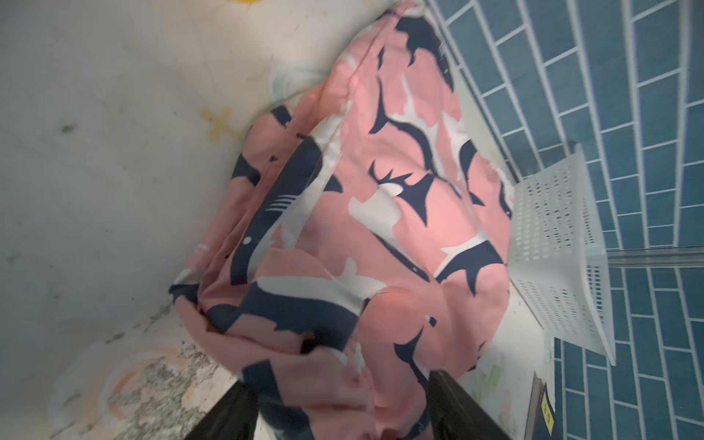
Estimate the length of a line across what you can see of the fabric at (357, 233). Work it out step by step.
True span ≈ 27.6 cm
Endpoints: (260, 117), (471, 368)
Span in pixels = sqrt((471 - 260)^2 + (368 - 117)^2) = 328 px
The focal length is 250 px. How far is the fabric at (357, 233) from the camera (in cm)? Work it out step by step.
Distance from the camera = focal length * true span / span in pixels = 250 * 27.6 / 328 = 21.0 cm
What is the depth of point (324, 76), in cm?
20.3
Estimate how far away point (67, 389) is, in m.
0.10
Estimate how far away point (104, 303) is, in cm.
10.8
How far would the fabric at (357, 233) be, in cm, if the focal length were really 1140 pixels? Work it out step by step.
Distance from the camera = focal length * true span / span in pixels = 1140 * 27.6 / 328 = 95.9 cm
